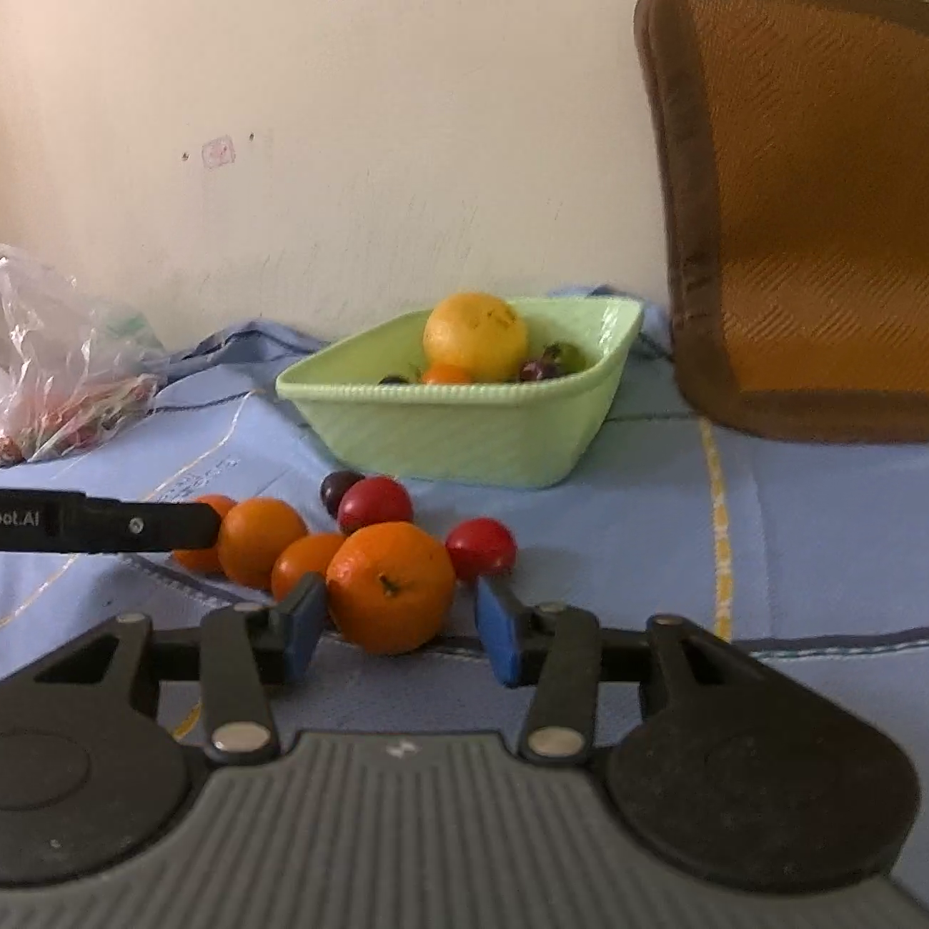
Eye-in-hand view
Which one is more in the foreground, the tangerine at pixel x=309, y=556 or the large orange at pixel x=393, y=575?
The large orange
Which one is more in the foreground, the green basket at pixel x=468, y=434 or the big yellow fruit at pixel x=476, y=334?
The green basket
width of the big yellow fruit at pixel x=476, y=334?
~0.065 m
